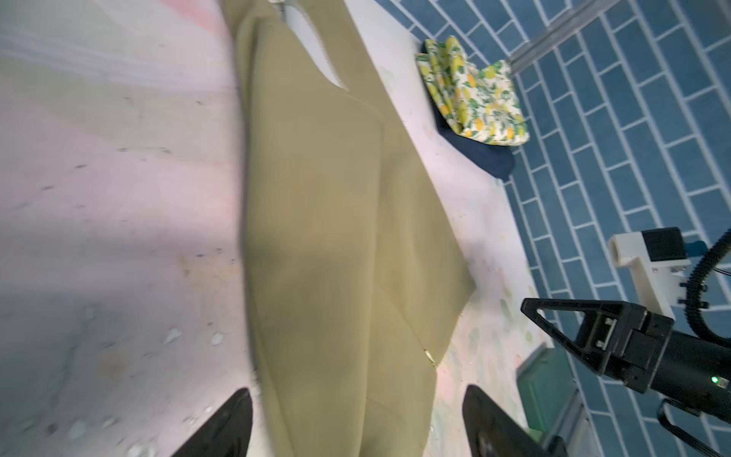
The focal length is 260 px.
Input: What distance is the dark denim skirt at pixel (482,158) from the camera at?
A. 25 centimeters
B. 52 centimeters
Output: B
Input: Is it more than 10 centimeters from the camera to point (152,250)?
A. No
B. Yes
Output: B
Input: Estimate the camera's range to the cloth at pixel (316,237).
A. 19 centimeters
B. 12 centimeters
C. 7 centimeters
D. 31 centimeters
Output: A
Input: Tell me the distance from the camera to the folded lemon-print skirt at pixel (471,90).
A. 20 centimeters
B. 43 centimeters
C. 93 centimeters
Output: B
